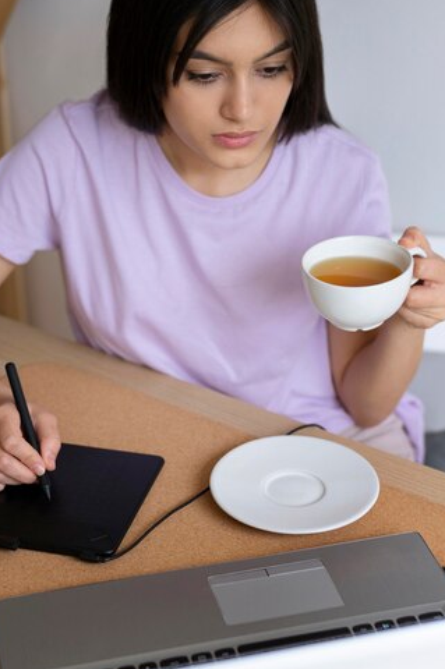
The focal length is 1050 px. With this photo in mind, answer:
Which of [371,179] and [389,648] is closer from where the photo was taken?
[389,648]

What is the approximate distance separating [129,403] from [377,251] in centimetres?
36

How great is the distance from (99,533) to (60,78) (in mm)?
1230

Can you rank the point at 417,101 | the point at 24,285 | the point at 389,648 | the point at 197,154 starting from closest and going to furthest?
1. the point at 389,648
2. the point at 197,154
3. the point at 417,101
4. the point at 24,285

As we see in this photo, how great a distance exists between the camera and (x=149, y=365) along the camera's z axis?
144 centimetres

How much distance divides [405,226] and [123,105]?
0.60 metres

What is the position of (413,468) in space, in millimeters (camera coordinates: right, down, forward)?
(209, 147, 1154)

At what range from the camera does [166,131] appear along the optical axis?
56.4 inches

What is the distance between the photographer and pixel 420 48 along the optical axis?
162 centimetres

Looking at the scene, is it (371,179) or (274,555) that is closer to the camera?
(274,555)

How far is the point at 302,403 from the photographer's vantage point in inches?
59.8

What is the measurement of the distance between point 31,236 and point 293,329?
0.39 m

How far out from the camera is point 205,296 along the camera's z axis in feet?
4.80

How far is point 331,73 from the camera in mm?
1717

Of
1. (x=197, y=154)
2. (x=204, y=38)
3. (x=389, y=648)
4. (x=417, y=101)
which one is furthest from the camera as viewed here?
(x=417, y=101)

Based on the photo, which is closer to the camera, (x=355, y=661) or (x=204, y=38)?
(x=355, y=661)

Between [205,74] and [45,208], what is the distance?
0.34m

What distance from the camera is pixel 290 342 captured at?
149 centimetres

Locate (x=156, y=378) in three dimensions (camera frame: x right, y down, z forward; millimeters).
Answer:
(-84, 57, 1354)

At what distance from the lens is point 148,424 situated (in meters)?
1.24

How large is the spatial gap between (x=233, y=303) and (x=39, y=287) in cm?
98

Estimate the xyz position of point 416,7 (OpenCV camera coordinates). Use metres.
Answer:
(0.29, -0.50, 1.60)

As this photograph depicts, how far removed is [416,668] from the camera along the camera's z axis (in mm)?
654
